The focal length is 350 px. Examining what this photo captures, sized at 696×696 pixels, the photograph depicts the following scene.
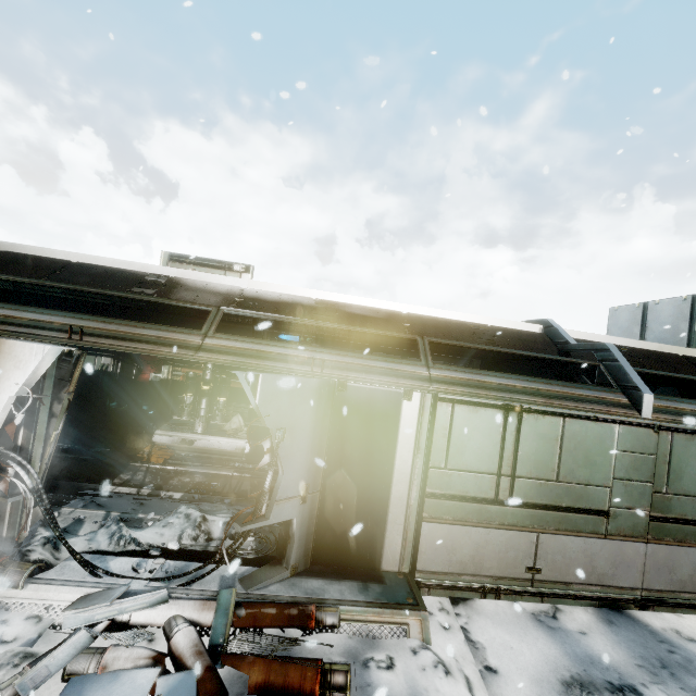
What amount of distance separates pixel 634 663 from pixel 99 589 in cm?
653

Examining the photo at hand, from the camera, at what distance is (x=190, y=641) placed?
11.5ft

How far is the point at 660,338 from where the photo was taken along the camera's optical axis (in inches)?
512

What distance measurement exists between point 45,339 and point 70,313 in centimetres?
64

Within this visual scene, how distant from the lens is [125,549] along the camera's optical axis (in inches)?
189

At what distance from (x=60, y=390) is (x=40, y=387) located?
0.24 metres

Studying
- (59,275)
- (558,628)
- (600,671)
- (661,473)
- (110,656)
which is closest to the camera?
(110,656)

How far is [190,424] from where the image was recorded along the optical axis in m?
12.2

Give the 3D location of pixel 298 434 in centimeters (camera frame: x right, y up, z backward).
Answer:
(-66, -115, -462)

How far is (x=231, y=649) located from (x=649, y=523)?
618 centimetres

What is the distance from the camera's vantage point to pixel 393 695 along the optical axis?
3398 mm

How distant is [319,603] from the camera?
4.30 m

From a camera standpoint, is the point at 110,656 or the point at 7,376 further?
the point at 7,376

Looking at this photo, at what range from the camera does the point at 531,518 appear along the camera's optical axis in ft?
17.1

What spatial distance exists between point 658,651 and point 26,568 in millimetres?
7904

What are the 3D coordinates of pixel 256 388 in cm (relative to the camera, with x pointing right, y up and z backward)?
(-109, -48, -412)

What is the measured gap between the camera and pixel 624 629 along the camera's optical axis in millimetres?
4949

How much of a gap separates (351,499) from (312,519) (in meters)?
0.62

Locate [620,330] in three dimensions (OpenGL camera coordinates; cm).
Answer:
(1158, 76, -1479)

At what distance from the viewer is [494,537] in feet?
16.9

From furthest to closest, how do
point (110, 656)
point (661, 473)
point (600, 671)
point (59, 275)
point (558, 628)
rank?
point (59, 275)
point (661, 473)
point (558, 628)
point (600, 671)
point (110, 656)

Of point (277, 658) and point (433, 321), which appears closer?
point (277, 658)

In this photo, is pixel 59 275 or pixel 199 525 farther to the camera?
pixel 59 275
